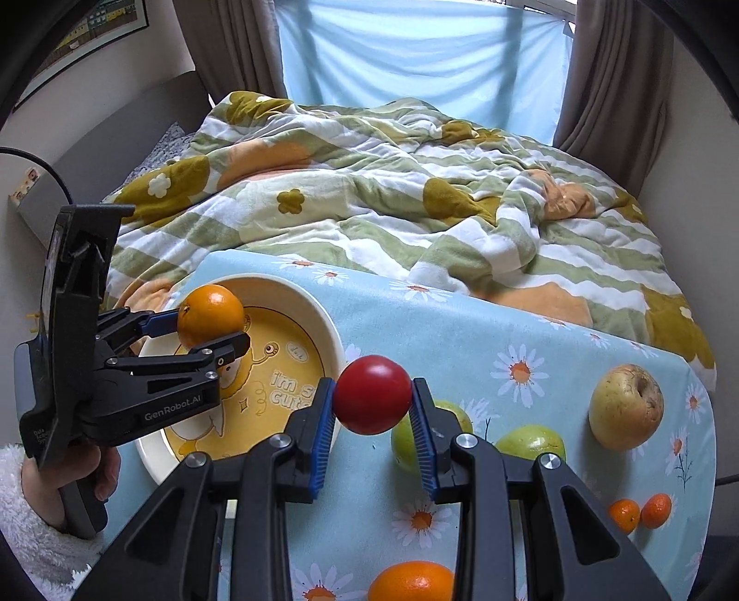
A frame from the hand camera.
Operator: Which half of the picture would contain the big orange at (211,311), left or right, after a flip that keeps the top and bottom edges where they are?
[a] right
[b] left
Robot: a
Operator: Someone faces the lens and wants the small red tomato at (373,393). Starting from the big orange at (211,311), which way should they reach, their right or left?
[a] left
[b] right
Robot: a
